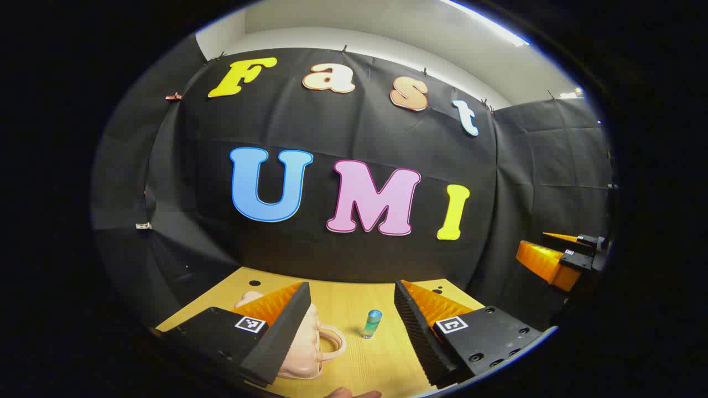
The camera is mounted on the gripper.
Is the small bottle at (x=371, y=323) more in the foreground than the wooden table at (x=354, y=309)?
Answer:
Yes.
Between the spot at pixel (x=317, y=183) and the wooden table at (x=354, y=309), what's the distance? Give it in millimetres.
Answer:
Approx. 551 millimetres.
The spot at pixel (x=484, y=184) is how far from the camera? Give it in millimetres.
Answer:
Approx. 789 millimetres.
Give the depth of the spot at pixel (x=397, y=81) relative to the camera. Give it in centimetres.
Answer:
Approx. 69.0 centimetres.
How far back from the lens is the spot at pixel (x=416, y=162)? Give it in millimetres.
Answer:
Approx. 725 millimetres.
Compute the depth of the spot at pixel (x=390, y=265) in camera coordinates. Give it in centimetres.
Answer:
Approx. 74.5 centimetres.
